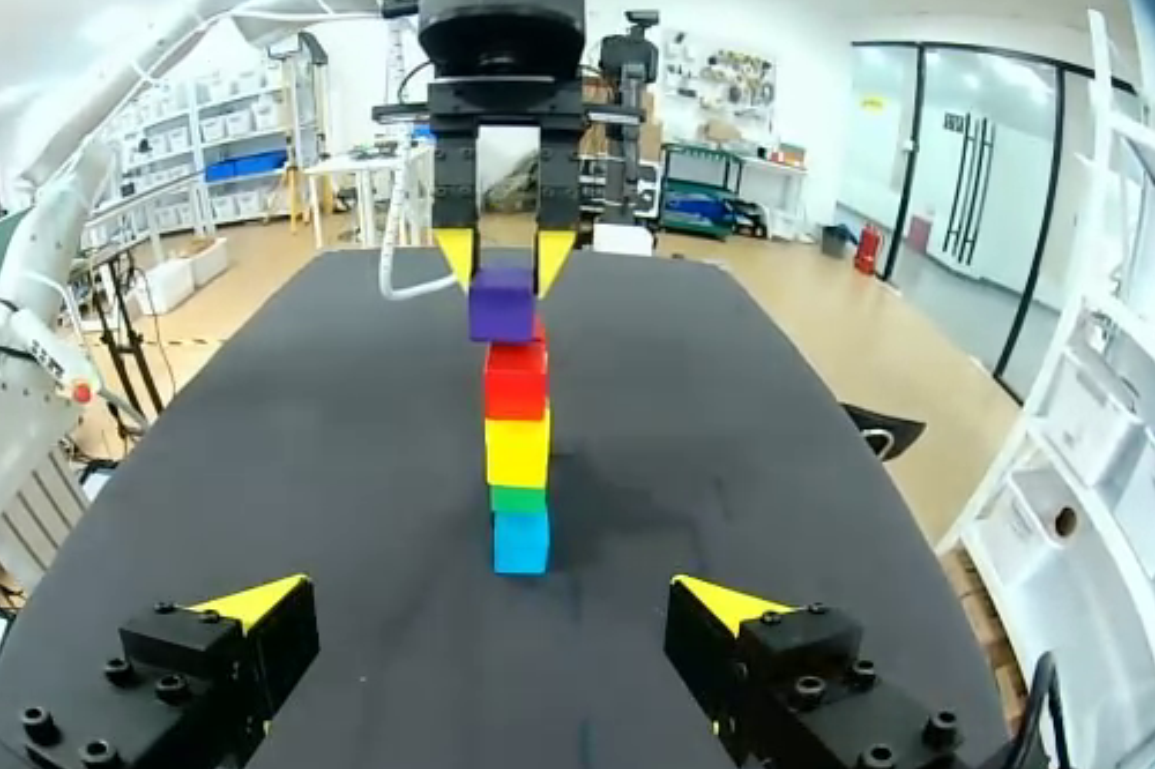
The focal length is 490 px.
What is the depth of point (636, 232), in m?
2.497
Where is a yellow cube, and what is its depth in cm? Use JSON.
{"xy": [518, 446], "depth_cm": 24.3}
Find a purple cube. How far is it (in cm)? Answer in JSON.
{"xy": [502, 292], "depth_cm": 22.6}
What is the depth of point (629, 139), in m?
2.214
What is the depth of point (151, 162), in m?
3.680
